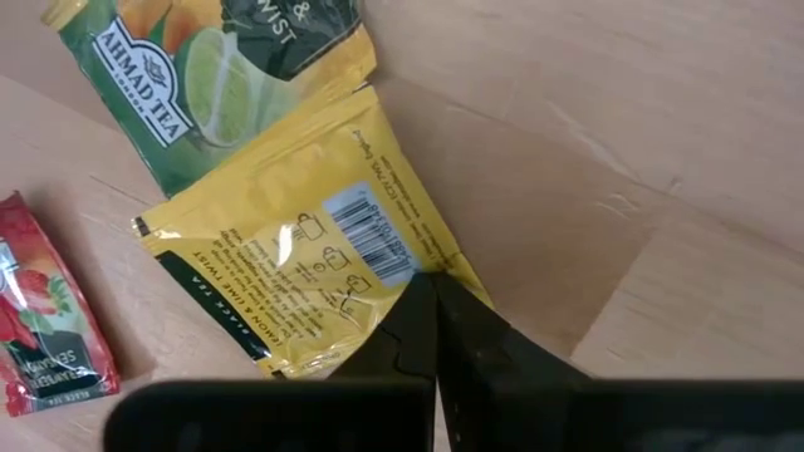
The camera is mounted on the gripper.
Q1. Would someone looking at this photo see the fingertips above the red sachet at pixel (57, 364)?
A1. Yes.

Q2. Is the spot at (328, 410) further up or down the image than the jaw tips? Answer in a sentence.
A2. The spot at (328, 410) is further down in the image.

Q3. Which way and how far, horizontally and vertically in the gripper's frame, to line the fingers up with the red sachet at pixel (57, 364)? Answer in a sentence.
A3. To center the red sachet at pixel (57, 364) on the tool axis, the gripper moves 137 millimetres left and 46 millimetres down.

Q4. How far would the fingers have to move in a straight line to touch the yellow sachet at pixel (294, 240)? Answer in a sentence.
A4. Measured from the fingertips, the yellow sachet at pixel (294, 240) is 40 millimetres away.

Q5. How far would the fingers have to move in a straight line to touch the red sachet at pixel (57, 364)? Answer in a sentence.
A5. Measured from the fingertips, the red sachet at pixel (57, 364) is 147 millimetres away.

